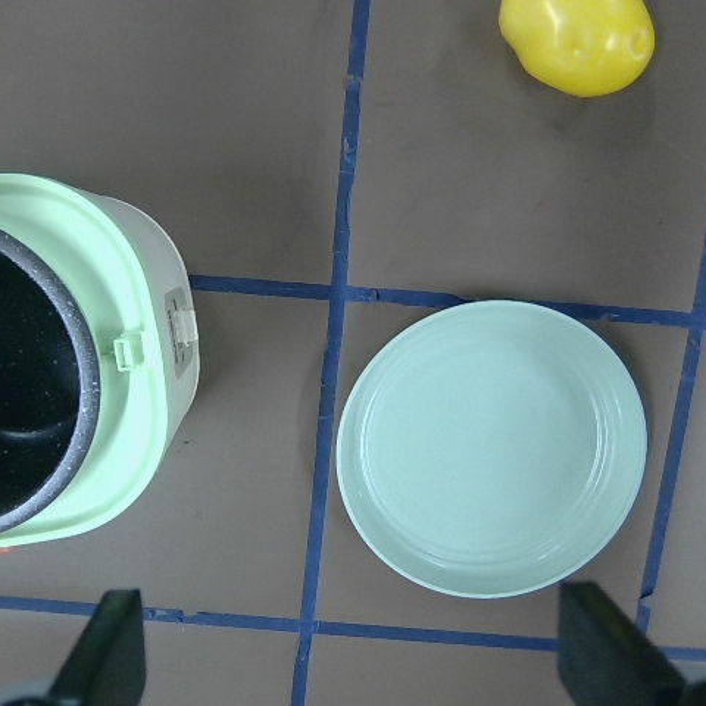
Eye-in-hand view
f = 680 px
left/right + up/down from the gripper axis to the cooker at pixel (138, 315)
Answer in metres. To center the cooker at pixel (138, 315) on the tool axis, the gripper moves 0.081 m to the left and 0.062 m up.
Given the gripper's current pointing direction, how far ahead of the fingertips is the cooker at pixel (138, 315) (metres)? Around 0.141 m to go.
